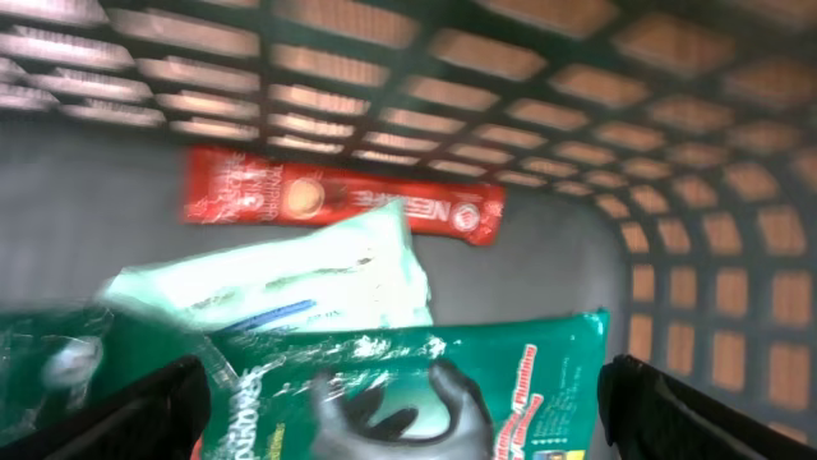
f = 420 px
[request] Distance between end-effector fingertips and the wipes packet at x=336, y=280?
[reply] 110 mm
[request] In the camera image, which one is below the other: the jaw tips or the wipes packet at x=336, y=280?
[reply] the jaw tips
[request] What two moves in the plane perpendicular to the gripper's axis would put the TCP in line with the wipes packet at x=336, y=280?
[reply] 35 mm left and 37 mm down
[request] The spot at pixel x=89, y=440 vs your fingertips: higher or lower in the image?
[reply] lower
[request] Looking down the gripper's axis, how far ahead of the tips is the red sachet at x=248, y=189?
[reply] 104 mm
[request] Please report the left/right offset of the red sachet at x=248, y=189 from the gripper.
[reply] 72 mm left
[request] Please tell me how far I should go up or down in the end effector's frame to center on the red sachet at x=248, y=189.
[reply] 7 mm up
